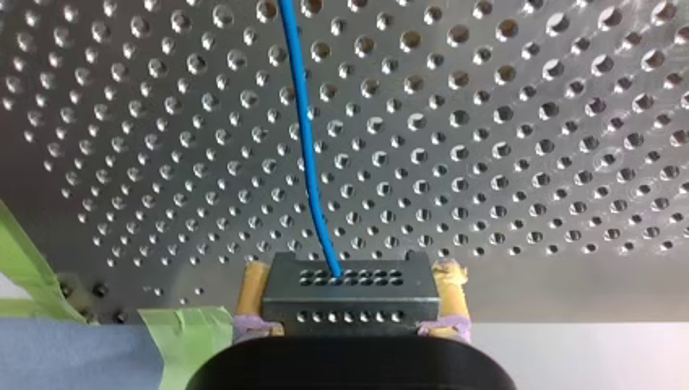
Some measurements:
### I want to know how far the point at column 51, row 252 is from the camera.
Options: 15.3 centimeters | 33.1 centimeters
33.1 centimeters

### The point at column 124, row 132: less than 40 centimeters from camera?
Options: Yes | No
Yes

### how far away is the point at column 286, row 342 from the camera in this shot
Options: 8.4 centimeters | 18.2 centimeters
8.4 centimeters

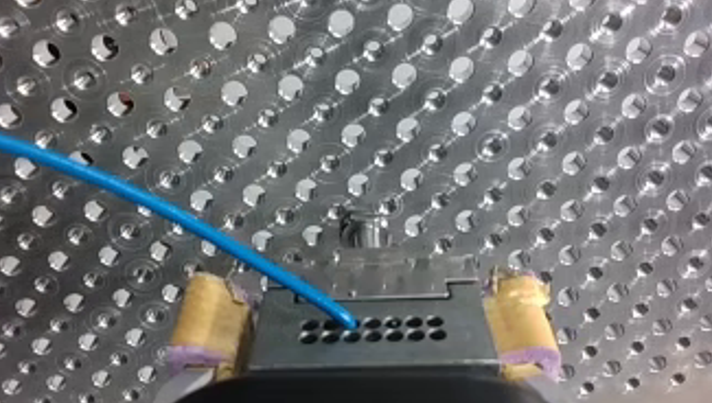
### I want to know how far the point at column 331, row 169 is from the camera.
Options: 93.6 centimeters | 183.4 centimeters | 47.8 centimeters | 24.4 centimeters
24.4 centimeters

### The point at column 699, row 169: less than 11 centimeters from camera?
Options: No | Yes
No

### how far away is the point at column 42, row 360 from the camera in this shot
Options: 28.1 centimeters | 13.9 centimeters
28.1 centimeters

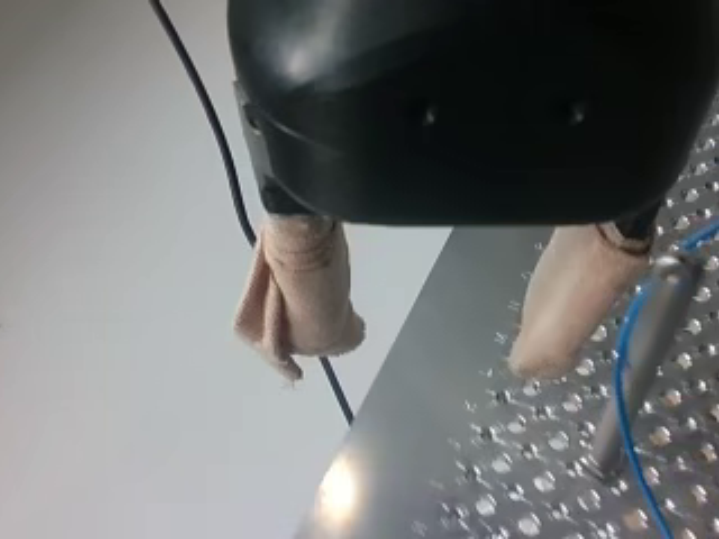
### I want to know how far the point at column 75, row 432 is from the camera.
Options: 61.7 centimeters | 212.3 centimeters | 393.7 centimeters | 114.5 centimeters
114.5 centimeters

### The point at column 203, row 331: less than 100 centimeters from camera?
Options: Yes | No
No

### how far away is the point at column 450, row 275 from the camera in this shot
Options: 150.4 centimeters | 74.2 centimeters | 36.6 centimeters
36.6 centimeters

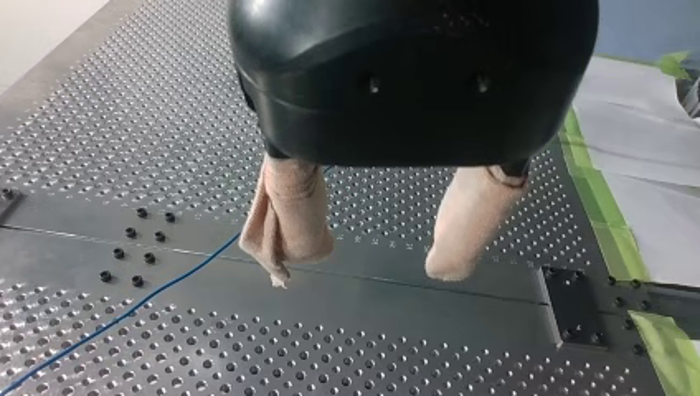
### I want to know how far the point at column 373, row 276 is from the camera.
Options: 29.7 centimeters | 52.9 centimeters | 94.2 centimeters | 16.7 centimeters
52.9 centimeters

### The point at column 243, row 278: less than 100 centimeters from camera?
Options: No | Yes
Yes

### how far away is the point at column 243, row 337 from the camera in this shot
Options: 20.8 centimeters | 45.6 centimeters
45.6 centimeters

